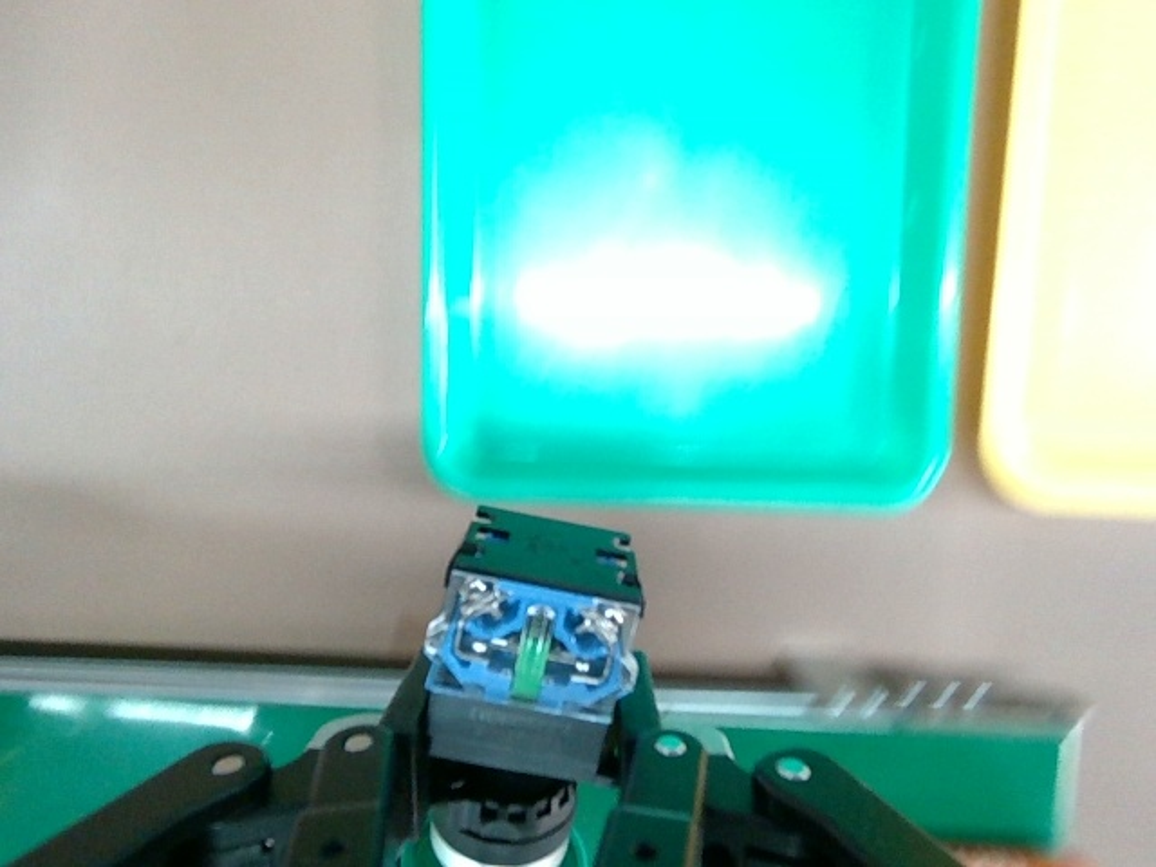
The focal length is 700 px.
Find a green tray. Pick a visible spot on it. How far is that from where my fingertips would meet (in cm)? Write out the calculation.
Where the fingertips would meet: pixel (536, 691), depth ≈ 16.4 cm
Green tray: pixel (696, 199), depth ≈ 34.3 cm
Forward = object depth − fingertip depth = 34.3 − 16.4 = 17.9 cm
Right of the fingertips ≈ 6.7 cm
Down from the fingertips ≈ -17.6 cm
Distance = √(forward² + right² + down²) = √(17.9² + 6.7² + (-17.6)²) = 26.0 cm
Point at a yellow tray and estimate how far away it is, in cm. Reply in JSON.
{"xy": [1070, 389], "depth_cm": 34.6}
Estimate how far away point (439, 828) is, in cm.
13.4
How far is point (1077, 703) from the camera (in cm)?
36.3
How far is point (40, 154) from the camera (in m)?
0.35
